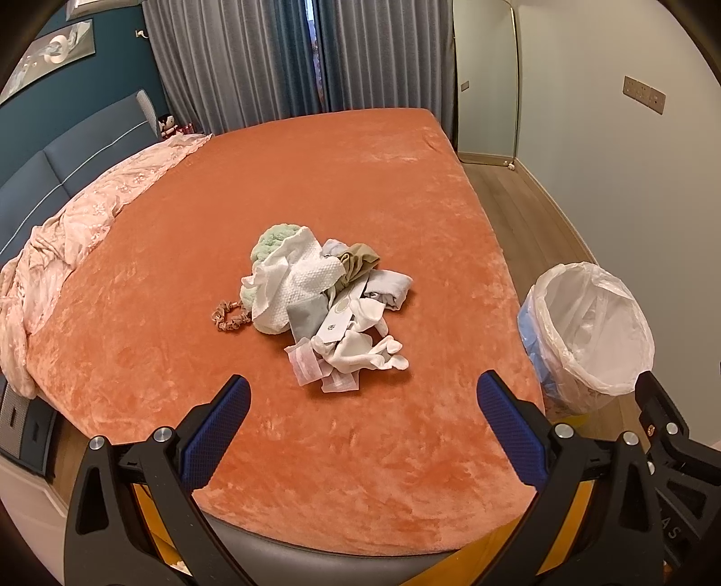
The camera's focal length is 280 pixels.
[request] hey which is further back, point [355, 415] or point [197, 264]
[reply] point [197, 264]
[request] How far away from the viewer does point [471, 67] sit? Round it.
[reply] 139 cm
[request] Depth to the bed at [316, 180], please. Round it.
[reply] 73 cm
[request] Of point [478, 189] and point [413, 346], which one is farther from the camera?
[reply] point [478, 189]
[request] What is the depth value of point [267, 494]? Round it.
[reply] 25 cm
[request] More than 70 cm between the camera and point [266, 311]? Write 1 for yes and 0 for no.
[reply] 0
